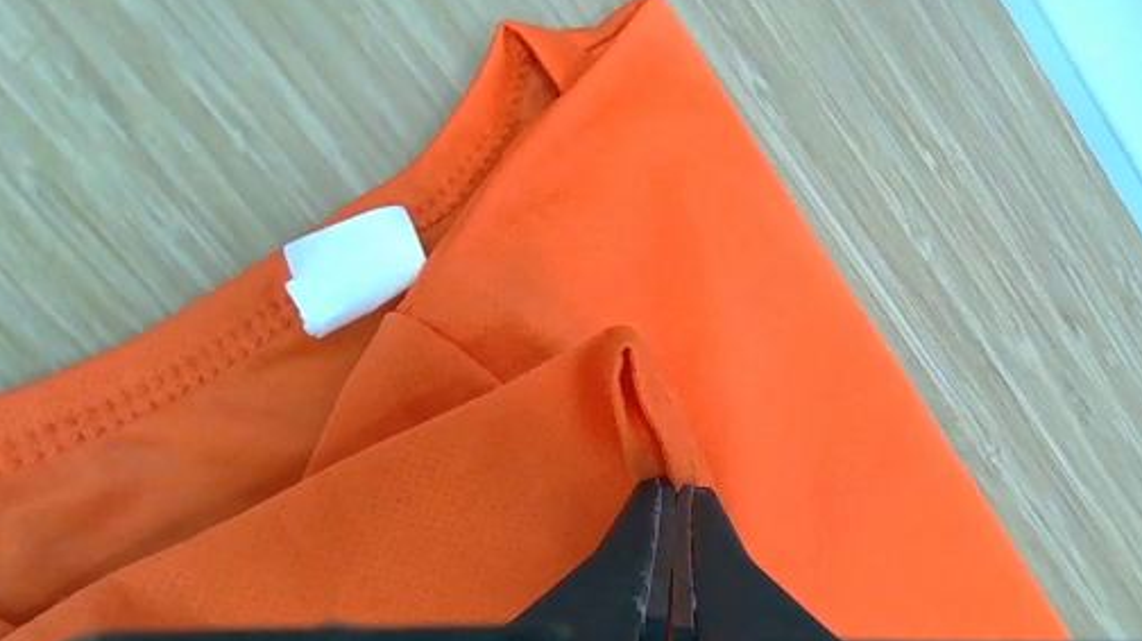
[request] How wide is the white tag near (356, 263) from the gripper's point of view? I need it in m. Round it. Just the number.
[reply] 0.02
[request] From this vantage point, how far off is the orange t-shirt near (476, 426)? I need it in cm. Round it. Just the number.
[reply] 17
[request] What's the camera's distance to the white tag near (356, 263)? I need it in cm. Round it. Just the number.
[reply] 17
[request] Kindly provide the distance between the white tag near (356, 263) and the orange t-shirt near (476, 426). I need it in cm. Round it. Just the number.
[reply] 4
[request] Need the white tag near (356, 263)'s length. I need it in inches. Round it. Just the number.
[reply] 1
